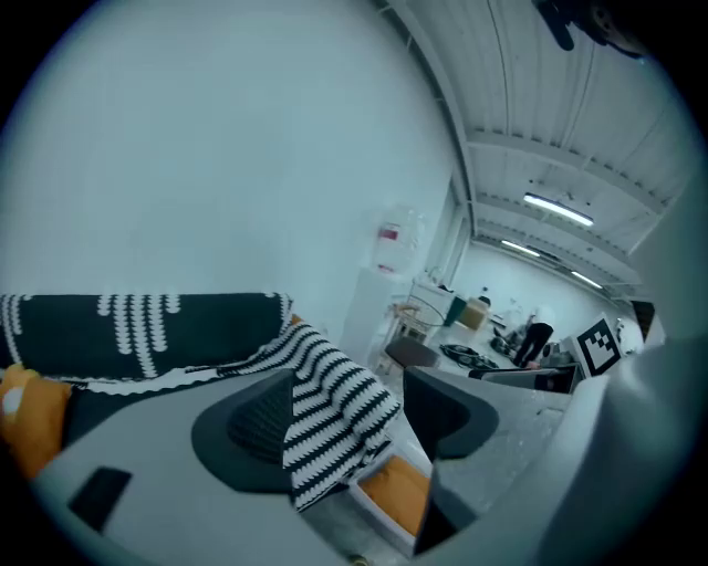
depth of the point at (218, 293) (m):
0.578
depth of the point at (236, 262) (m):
0.598
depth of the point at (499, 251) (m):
4.840
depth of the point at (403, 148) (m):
1.070
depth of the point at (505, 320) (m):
4.011
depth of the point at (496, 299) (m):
4.955
